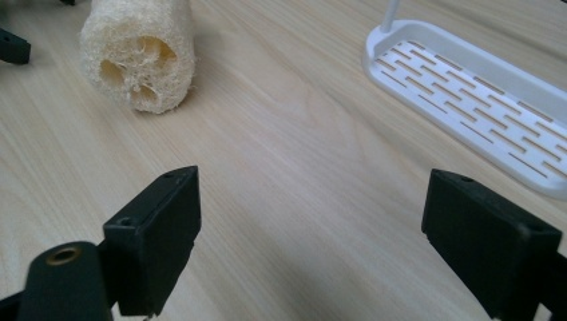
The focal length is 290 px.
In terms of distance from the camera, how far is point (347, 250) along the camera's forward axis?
0.146 metres

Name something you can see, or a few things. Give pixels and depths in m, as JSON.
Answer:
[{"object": "loofah", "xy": [139, 55], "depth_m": 0.165}]

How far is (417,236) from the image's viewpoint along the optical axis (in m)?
0.149

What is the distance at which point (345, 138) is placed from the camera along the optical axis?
7.17 inches

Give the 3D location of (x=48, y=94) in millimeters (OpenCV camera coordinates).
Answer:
(-171, -48, 210)

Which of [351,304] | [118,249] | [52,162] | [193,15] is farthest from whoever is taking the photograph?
[193,15]

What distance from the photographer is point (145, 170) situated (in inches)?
6.82

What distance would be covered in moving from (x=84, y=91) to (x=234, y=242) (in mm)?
164

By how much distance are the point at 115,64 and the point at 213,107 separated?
0.061m

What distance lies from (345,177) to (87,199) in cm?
14.8

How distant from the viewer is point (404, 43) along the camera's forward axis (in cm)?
22.5

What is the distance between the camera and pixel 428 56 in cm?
21.6

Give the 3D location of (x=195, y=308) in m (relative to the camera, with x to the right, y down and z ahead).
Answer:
(-0.040, 0.068, 0.134)

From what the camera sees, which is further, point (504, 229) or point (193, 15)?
point (193, 15)

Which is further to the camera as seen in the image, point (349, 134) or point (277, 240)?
point (349, 134)

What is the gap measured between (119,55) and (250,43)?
104 mm

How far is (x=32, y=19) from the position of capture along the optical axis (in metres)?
0.262

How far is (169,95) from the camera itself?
0.185 m
